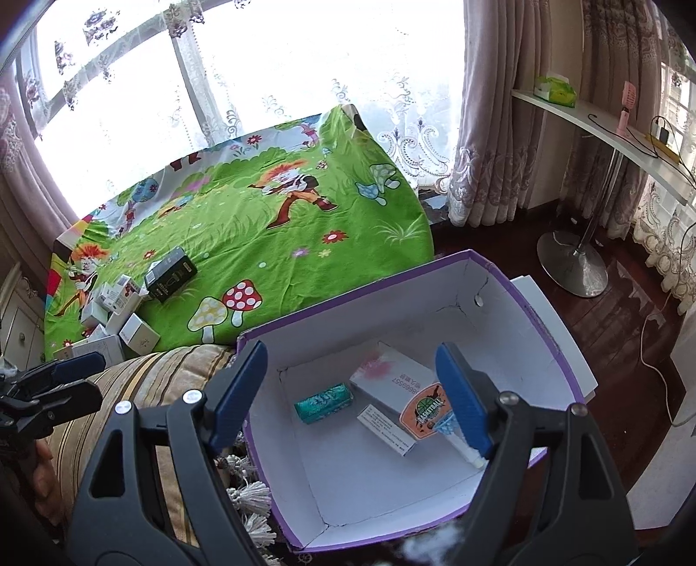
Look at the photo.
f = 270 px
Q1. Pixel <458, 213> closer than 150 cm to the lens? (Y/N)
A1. Y

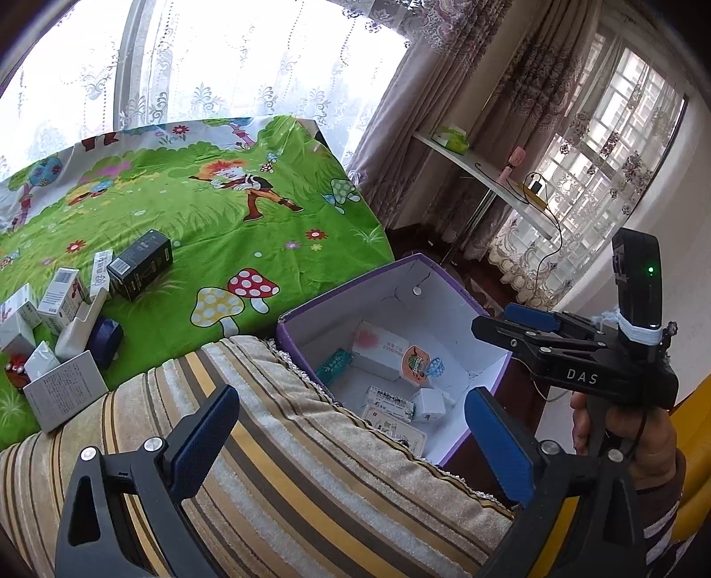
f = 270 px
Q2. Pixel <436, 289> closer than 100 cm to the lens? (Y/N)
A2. Y

